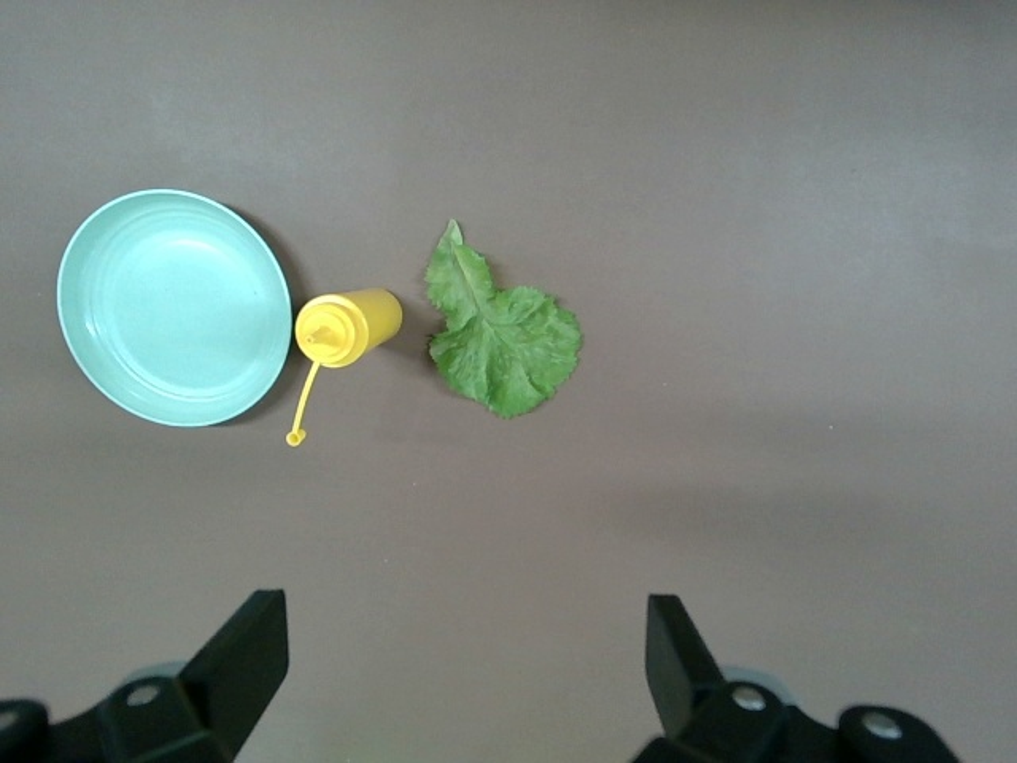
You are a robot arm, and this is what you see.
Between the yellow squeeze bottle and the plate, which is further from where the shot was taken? Between the plate and the yellow squeeze bottle, the one lying at greater depth is the plate.
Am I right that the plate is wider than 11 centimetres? Yes.
